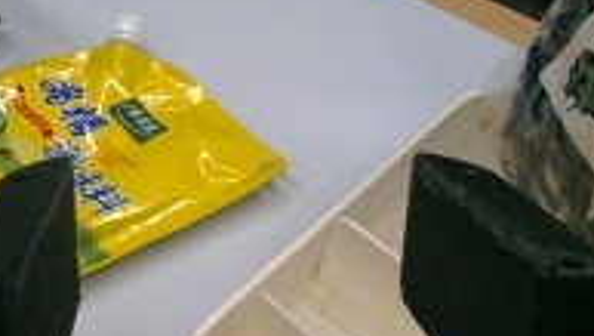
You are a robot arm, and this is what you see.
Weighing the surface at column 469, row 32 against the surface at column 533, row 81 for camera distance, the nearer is the surface at column 533, row 81.
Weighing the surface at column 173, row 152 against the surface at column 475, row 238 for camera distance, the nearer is the surface at column 475, row 238.
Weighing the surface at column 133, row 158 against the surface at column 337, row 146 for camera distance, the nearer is the surface at column 133, row 158.
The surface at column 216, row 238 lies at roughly 12 inches from the camera.
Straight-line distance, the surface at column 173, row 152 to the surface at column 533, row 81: 7 inches.
